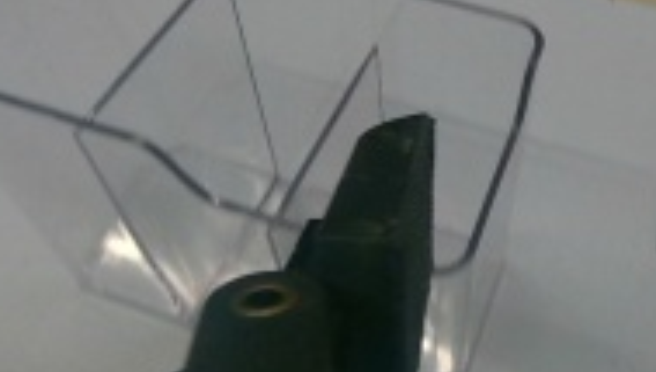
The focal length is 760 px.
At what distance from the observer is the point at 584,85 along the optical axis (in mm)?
285

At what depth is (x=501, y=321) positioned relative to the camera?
0.234 meters

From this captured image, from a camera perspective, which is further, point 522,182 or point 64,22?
point 522,182

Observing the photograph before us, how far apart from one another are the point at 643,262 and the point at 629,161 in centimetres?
4.2

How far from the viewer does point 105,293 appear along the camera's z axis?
0.253 m

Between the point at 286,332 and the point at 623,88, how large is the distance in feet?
0.824

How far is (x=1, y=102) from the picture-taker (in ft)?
0.554

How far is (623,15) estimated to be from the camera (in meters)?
0.304

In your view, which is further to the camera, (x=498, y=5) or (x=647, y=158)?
(x=498, y=5)

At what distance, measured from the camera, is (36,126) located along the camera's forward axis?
0.172m

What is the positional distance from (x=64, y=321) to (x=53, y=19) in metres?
0.095

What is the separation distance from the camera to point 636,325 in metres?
0.228

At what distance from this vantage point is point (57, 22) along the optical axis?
0.210 metres

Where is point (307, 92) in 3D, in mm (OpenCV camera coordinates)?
(-5, -28, 232)

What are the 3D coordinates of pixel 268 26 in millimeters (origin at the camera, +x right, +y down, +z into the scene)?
(-15, -44, 212)

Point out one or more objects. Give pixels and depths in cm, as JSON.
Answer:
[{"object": "organizer", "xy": [178, 95], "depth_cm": 21.7}]

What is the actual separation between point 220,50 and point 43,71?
4.4 cm

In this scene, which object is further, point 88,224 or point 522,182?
point 522,182
